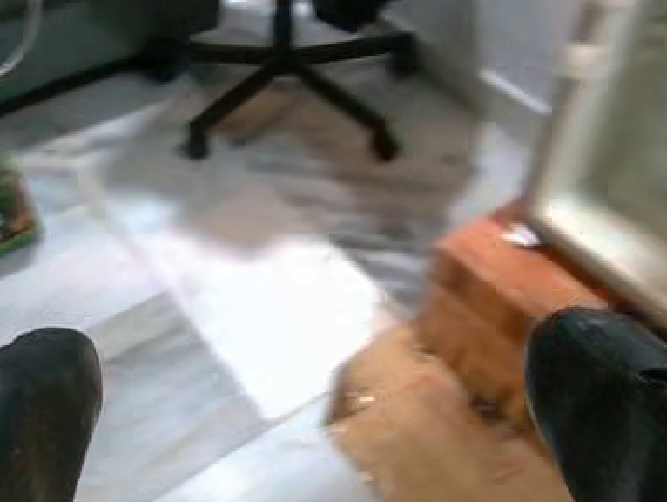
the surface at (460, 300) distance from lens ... 917 mm
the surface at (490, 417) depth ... 945 mm
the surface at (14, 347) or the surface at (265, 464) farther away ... The surface at (265, 464)
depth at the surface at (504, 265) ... 891 mm
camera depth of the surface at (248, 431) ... 915 mm
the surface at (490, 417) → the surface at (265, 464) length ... 304 mm
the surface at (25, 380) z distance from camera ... 73 mm
